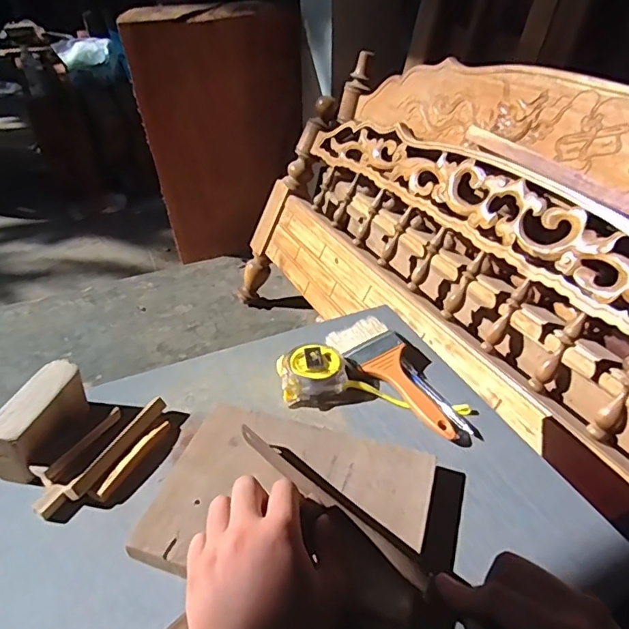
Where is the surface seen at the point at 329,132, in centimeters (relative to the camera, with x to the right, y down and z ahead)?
(4.0, -47.1, 136.5)

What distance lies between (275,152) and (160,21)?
0.498 metres

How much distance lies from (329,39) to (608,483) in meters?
1.243

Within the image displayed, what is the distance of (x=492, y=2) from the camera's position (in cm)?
105.1

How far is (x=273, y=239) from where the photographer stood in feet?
4.828

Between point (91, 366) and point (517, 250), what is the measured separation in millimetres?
1069

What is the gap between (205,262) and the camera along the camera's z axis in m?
1.836

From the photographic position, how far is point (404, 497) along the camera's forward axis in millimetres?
439

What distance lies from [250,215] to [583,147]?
3.928 ft

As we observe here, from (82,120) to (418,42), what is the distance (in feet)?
6.512

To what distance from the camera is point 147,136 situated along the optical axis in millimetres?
1576

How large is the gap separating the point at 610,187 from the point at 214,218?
129.1cm

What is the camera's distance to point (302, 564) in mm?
343

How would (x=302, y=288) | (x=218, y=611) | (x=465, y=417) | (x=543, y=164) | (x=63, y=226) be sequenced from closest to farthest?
(x=218, y=611), (x=465, y=417), (x=543, y=164), (x=302, y=288), (x=63, y=226)

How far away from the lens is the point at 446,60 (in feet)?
3.591

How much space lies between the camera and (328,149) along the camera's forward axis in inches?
53.55

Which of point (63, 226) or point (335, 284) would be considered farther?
point (63, 226)

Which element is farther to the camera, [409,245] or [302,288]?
[302,288]

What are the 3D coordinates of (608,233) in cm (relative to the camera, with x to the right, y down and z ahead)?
(43.7, -12.0, 78.6)

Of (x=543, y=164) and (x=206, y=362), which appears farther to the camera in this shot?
(x=543, y=164)

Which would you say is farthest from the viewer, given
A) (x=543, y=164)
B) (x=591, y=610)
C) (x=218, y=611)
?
(x=543, y=164)

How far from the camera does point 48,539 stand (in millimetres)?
428

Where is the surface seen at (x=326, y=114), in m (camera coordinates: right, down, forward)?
(0.032, -0.531, 1.409)
